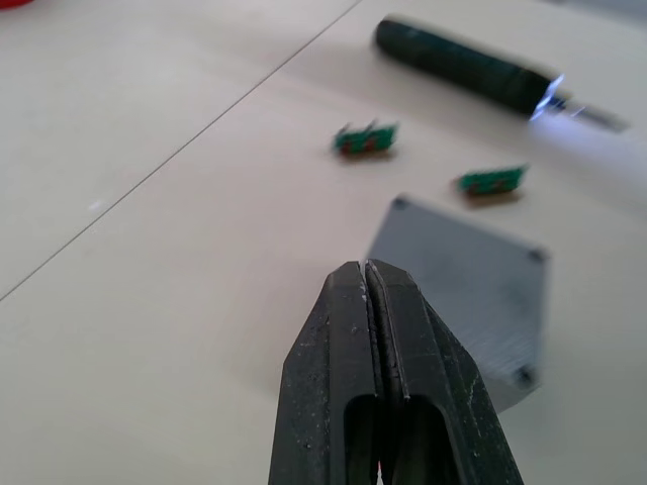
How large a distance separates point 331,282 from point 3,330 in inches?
8.16

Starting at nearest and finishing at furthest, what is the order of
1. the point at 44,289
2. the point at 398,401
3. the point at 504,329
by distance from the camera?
the point at 398,401, the point at 504,329, the point at 44,289

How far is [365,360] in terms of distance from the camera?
62 mm

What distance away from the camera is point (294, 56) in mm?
393

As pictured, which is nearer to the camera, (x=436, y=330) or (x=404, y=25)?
(x=436, y=330)

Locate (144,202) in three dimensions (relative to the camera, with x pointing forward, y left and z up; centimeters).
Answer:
(26.1, 11.9, 2.6)

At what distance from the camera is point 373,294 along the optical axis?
78 mm

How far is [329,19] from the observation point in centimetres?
44.6

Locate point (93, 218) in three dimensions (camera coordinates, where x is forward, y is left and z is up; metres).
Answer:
(0.250, 0.147, 0.015)

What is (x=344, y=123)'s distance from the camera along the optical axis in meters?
0.329

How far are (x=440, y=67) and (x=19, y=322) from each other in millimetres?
360

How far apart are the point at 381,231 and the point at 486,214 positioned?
13.2 centimetres

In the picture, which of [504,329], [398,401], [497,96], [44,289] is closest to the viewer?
[398,401]

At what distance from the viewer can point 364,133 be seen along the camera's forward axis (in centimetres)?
28.9

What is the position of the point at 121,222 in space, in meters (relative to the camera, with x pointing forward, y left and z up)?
(0.250, 0.128, 0.012)

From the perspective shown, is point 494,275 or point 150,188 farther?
point 150,188

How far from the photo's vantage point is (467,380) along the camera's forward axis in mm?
61

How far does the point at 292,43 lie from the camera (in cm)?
40.8

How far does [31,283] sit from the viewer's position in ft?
0.714

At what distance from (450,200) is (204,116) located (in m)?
0.206

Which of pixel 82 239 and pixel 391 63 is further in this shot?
pixel 391 63

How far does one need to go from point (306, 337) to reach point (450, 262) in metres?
0.117

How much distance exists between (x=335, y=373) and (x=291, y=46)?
1.344 feet
